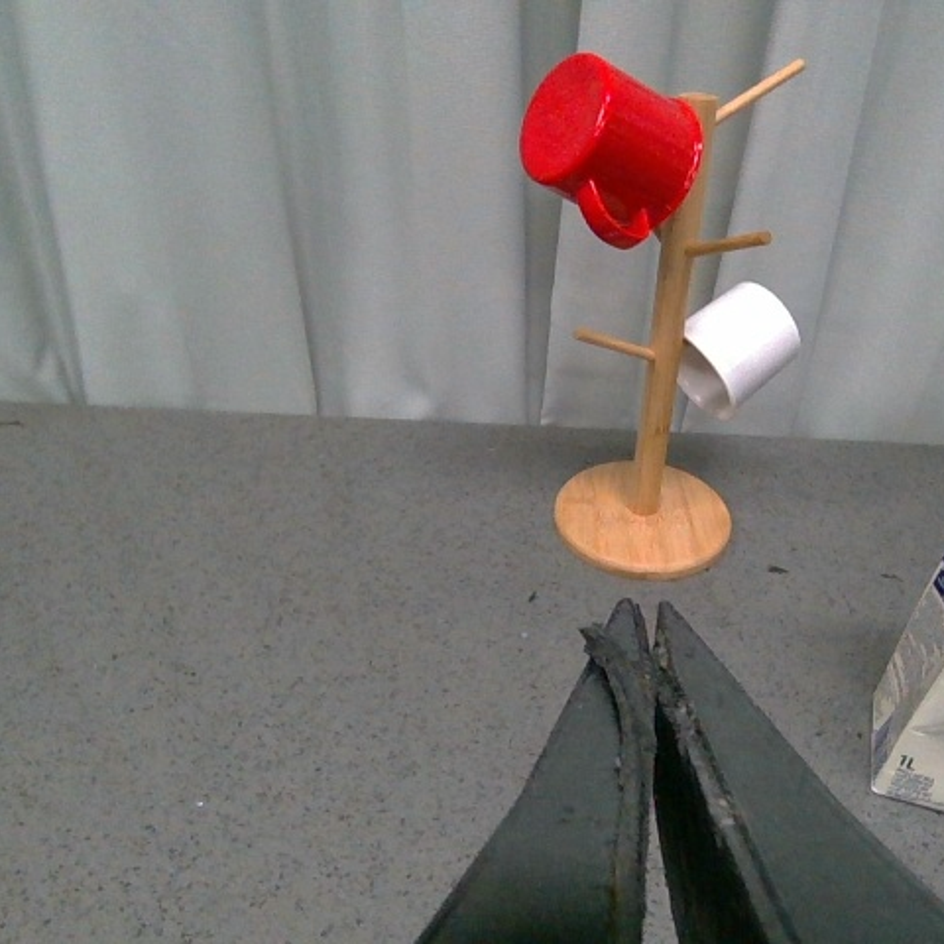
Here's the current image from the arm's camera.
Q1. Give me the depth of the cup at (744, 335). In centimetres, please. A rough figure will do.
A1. Depth: 51 centimetres.

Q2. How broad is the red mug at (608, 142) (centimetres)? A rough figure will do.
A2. Somewhere near 7 centimetres.

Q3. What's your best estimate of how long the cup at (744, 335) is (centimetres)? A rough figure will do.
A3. About 9 centimetres, I think.

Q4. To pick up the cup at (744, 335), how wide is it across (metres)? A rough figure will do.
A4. About 0.06 metres across.

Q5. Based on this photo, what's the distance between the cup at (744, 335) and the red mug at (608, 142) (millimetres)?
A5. roughly 173 millimetres

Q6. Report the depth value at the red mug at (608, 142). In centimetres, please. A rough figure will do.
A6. About 38 centimetres from the camera.

